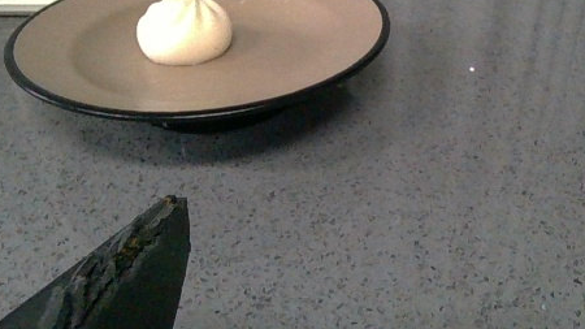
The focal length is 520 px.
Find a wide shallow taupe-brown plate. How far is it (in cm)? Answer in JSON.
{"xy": [308, 27], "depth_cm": 36.6}
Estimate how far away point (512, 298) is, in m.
0.204
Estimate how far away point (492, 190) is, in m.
0.260
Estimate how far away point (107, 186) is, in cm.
25.8
